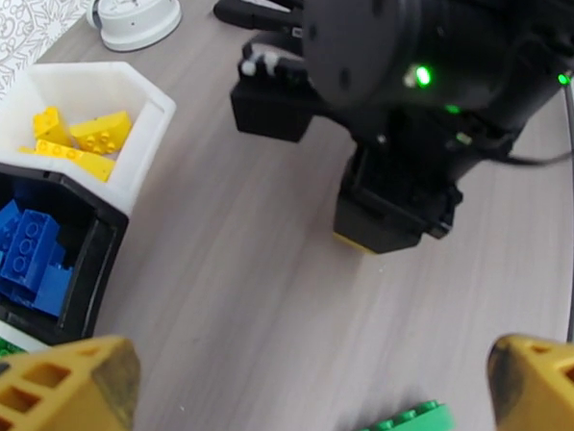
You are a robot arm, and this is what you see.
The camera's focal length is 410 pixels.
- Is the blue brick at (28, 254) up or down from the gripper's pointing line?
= down
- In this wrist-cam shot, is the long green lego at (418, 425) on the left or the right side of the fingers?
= right
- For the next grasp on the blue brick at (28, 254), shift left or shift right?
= left
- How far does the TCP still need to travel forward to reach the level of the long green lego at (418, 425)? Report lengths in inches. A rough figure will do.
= 2
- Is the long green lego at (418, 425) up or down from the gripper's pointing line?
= down
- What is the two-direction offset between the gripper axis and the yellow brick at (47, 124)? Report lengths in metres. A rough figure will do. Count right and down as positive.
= (-0.26, 0.03)
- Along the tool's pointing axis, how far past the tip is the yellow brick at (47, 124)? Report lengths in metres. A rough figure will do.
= 0.27
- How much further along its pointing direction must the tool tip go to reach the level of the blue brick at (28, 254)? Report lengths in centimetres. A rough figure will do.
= 14
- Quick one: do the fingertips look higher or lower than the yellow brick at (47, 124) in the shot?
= lower
